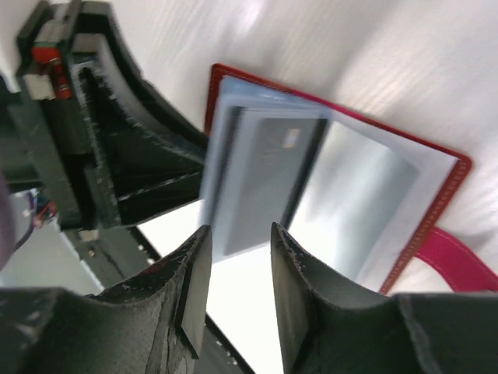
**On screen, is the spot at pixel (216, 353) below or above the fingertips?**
In the shot, the spot at pixel (216, 353) is below the fingertips.

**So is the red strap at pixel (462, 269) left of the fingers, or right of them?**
From what I can see, right.

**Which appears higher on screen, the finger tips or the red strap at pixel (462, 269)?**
In the 2D image, the finger tips appear higher than the red strap at pixel (462, 269).

